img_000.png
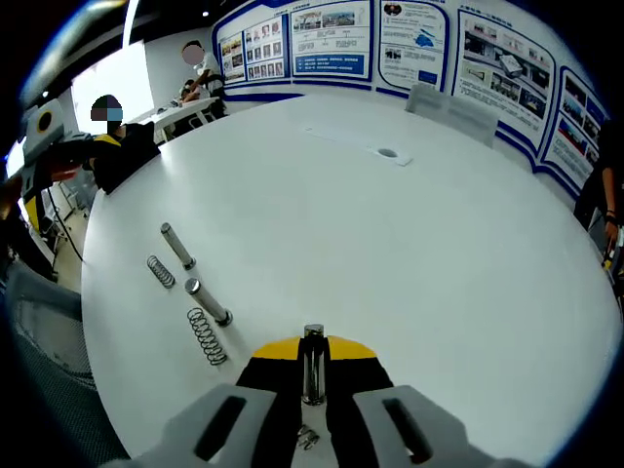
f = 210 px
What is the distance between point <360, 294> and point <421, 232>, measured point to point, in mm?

approx. 115mm

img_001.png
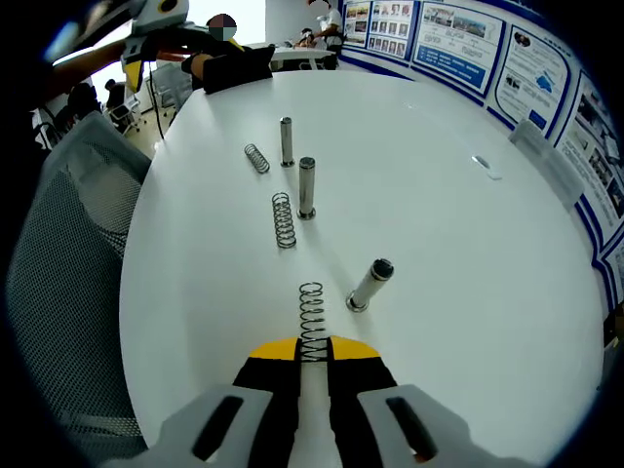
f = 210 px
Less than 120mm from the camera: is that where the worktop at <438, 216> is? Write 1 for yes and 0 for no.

0

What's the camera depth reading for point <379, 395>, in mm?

approx. 51mm

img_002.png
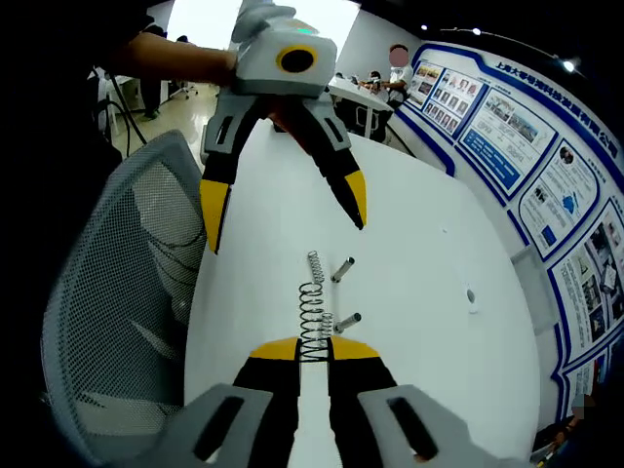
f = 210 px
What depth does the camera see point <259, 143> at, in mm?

approx. 515mm

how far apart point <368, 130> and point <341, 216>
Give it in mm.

approx. 2075mm

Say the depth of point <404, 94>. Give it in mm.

approx. 1960mm

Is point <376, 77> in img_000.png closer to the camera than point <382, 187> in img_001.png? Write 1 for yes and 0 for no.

0

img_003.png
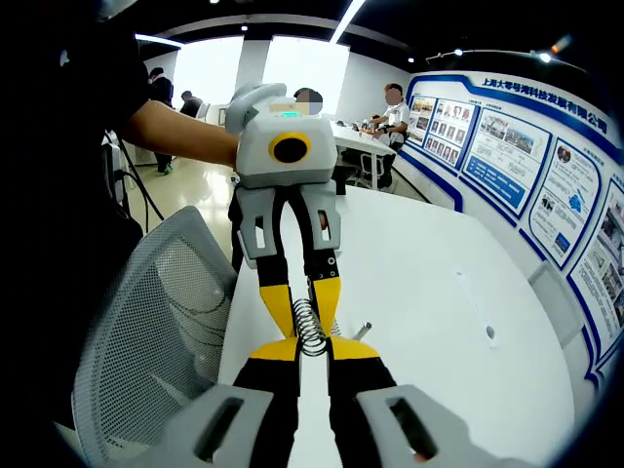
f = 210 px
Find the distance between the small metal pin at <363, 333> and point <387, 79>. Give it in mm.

approx. 5072mm

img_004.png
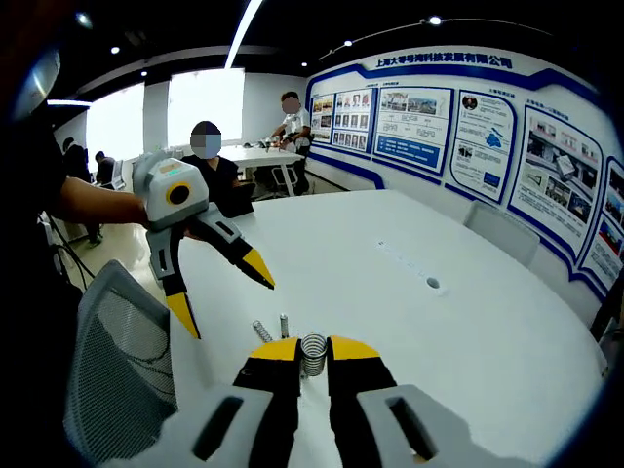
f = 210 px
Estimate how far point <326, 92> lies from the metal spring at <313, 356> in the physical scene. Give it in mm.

approx. 4486mm

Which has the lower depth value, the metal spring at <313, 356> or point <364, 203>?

the metal spring at <313, 356>

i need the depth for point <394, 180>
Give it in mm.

approx. 2588mm

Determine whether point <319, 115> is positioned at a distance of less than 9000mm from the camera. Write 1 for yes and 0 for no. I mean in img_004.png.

1

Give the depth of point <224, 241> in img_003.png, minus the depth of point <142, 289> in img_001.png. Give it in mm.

1474mm

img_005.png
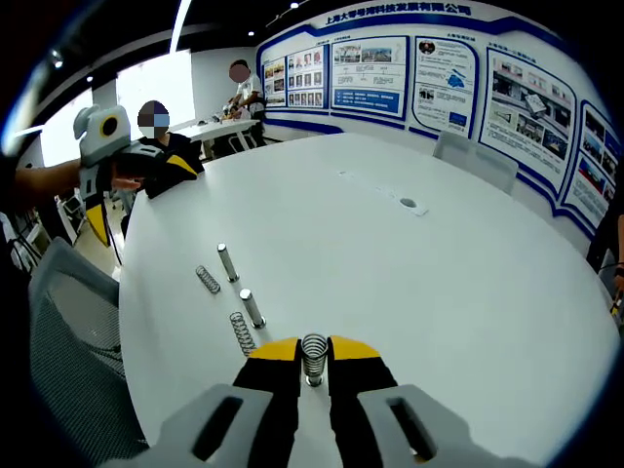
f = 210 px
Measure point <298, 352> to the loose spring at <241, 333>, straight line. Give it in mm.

approx. 140mm

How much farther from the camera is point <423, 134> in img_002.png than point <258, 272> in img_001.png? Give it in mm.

2690mm

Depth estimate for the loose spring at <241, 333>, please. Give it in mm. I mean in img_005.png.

approx. 203mm

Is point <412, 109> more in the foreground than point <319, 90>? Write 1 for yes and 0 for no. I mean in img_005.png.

1

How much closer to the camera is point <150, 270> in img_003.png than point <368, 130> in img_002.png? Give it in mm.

1817mm

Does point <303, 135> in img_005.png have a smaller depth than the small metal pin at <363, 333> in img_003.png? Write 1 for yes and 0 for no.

0

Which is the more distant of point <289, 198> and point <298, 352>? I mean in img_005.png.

point <289, 198>

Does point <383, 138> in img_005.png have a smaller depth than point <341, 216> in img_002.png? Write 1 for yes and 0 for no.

0

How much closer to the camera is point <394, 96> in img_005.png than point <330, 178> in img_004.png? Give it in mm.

2244mm

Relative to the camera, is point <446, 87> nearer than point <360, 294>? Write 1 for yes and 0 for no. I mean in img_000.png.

0

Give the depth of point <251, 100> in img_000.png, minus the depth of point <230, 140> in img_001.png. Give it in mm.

2721mm

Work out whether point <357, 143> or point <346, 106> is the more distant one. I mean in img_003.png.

point <346, 106>

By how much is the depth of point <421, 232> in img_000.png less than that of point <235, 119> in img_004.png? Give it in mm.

3457mm

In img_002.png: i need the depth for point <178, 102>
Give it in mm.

approx. 2321mm

